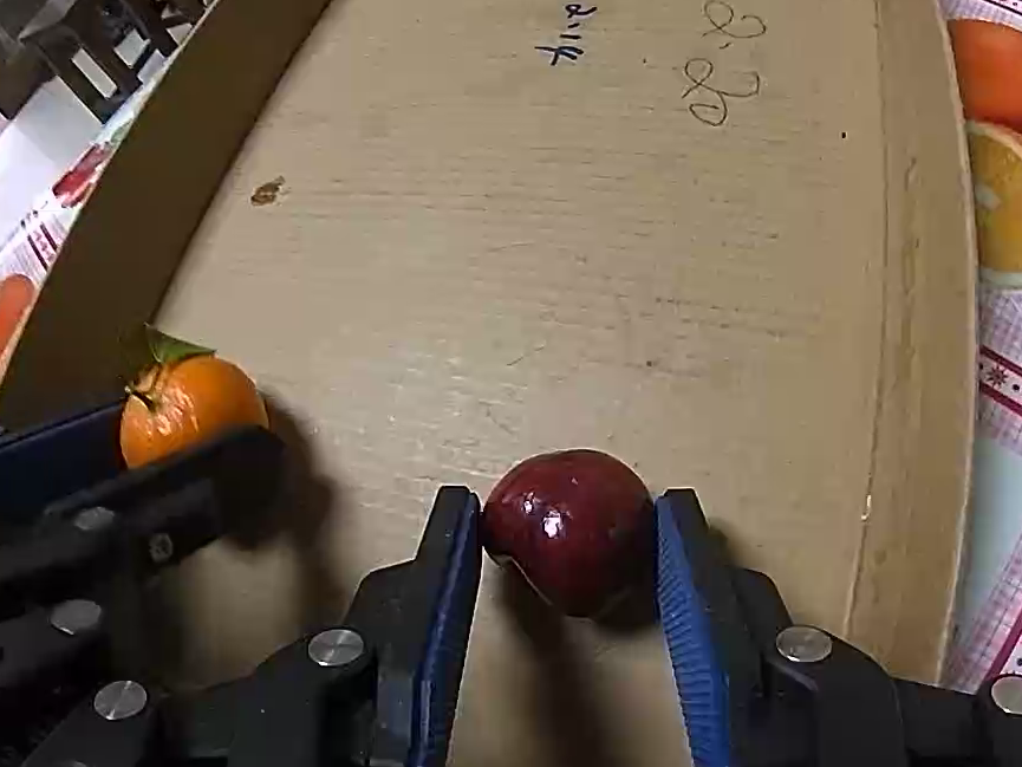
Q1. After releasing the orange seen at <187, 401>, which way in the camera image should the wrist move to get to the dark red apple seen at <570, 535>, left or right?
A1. right

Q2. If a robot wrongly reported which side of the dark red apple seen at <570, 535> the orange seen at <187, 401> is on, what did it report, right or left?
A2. right

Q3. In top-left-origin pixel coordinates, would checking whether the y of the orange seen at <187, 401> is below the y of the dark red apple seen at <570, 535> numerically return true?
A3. yes

